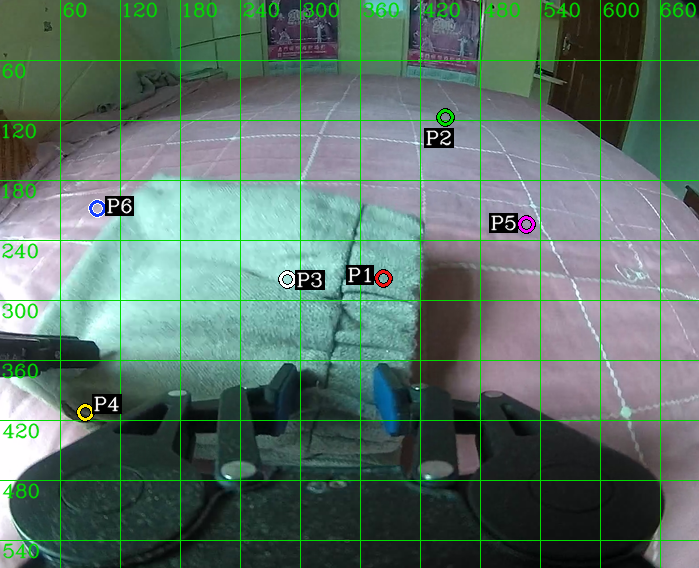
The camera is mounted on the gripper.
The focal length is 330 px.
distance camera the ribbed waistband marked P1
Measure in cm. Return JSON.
{"answer_cm": 20.2}
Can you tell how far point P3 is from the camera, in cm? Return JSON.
{"answer_cm": 20.9}
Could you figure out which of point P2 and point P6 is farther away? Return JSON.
{"answer": "point P2"}
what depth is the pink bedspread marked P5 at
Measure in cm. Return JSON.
{"answer_cm": 35.4}
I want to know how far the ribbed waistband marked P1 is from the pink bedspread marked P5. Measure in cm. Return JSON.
{"answer_cm": 25.2}
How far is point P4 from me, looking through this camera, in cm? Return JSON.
{"answer_cm": 13.6}
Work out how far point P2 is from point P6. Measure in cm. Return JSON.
{"answer_cm": 70.4}
